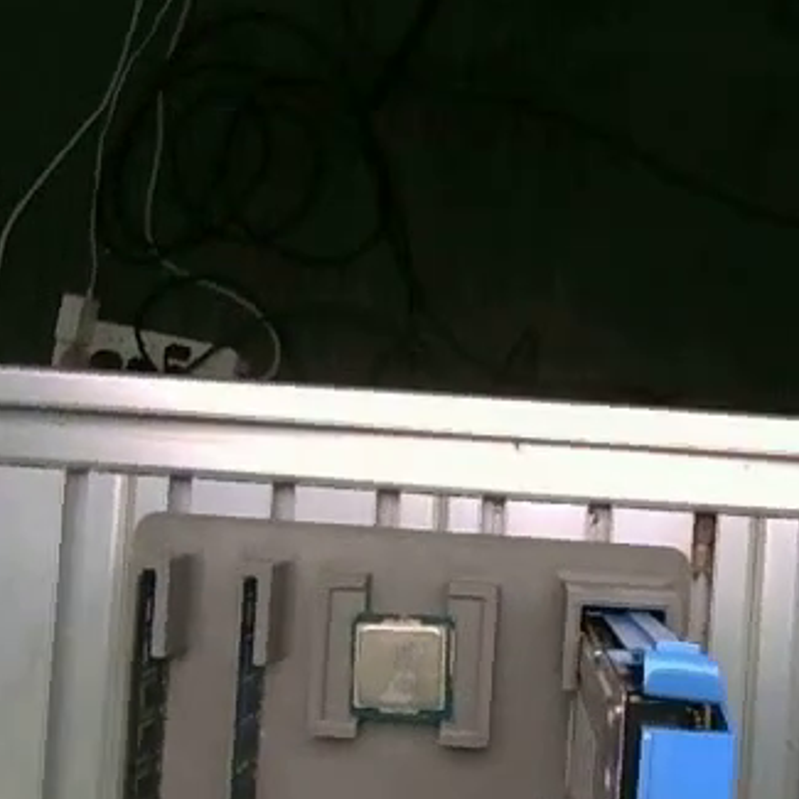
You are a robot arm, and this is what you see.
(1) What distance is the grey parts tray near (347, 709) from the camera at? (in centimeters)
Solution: It's about 35.0 cm away.
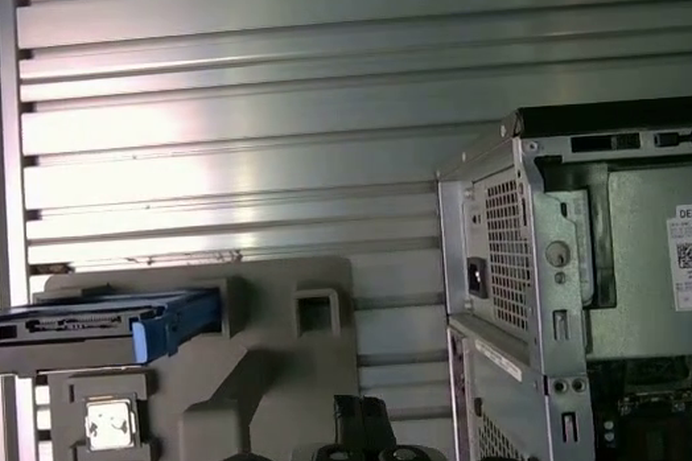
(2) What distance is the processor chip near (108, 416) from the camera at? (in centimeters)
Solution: It's about 35.3 cm away.
